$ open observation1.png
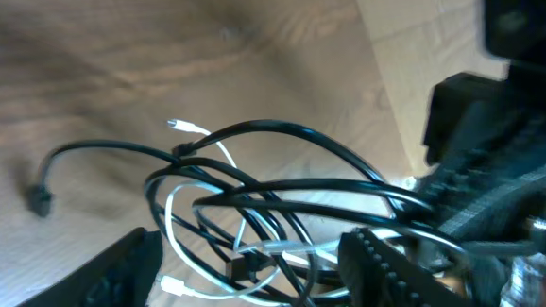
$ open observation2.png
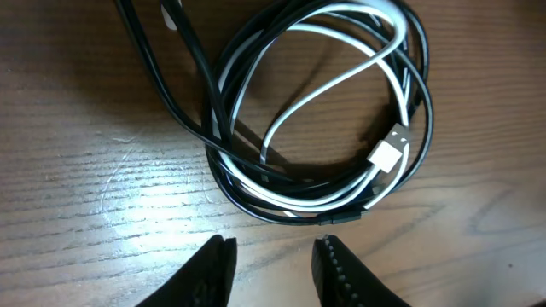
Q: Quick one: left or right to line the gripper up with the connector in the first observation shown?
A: Left
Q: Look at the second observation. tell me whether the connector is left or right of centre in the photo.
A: Right
